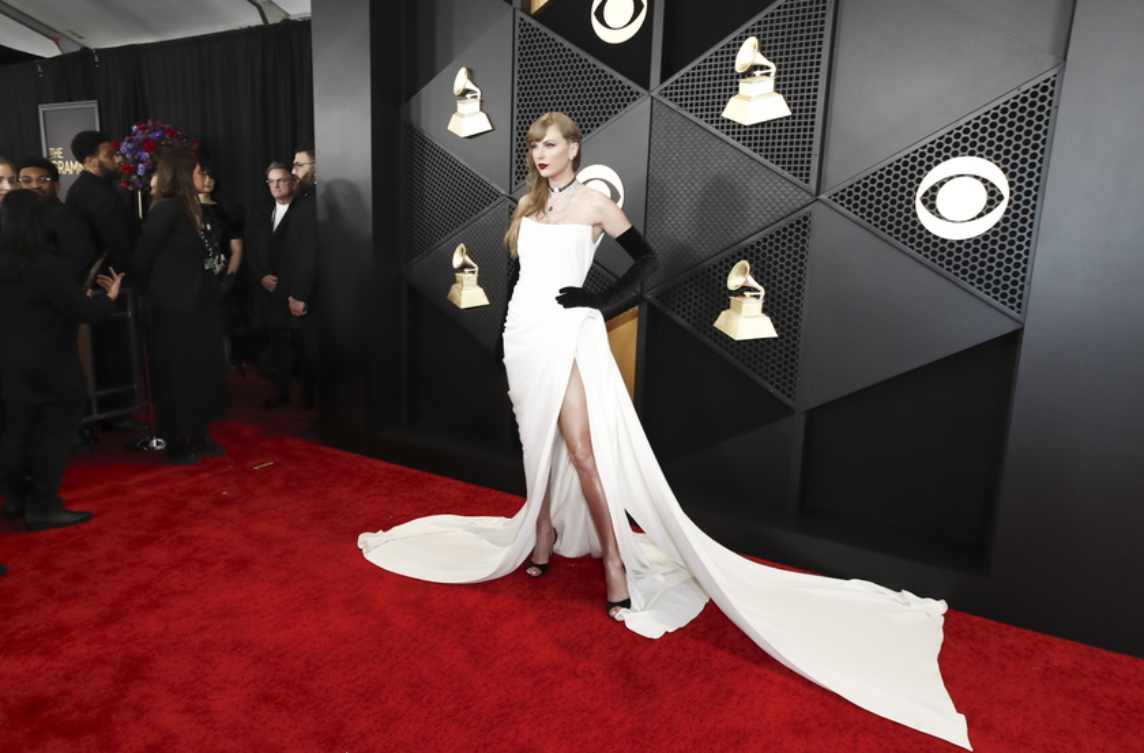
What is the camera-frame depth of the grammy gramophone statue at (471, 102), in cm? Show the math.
Opposite edges: (461, 67), (483, 133)
True size across the line of sight ≈ 37.0 cm
Apparent size = √((483 − 461)² + (133 − 67)²) = 70 px
Focal length ≈ 730 px
Distance from the camera = focal length × true size ÷ apparent size = 730 × 37.0 ÷ 70 = 385.9 cm
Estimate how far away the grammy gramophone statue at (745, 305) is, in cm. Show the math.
Opposite edges: (743, 259), (743, 341)
True size across the line of sight ≈ 34.4 cm
Apparent size = 341 − 259 = 82 px
Distance from the camera = focal length × true size ÷ apparent size = 730 × 34.4 ÷ 82 = 306.2 cm
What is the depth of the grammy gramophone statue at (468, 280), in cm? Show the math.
Opposite edges: (458, 244), (478, 307)
True size across the line of sight ≈ 33.3 cm
Apparent size = √((478 − 458)² + (307 − 244)²) = 66 px
Distance from the camera = focal length × true size ÷ apparent size = 730 × 33.3 ÷ 66 = 368.3 cm
